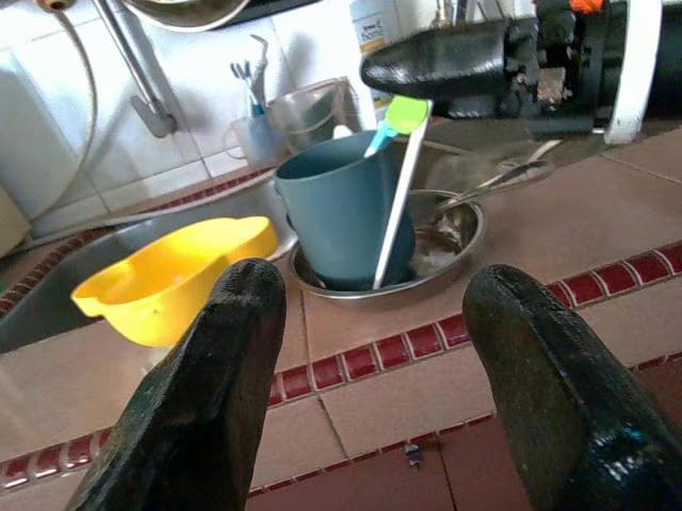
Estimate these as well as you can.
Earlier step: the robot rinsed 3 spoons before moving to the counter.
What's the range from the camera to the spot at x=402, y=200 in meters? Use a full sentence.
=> In camera coordinates, the spot at x=402, y=200 has a depth of 0.259 m.
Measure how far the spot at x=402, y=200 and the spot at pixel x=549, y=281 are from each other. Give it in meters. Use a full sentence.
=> The vector from the spot at x=402, y=200 to the spot at pixel x=549, y=281 has a length of 0.101 m.
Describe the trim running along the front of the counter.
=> It is a strip of small, glossy dark red tiles with pale grout lines between them.
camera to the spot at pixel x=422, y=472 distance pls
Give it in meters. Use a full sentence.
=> In camera coordinates, the spot at pixel x=422, y=472 has a depth of 0.392 m.
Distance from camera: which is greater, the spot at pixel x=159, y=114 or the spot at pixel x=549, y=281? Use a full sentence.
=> Between the spot at pixel x=159, y=114 and the spot at pixel x=549, y=281, the greater distance from the camera belongs to the spot at pixel x=159, y=114.
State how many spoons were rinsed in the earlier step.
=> The robot rinsed 3 spoons in the earlier step.
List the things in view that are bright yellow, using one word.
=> Container
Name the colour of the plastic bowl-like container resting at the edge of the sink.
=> Bright yellow
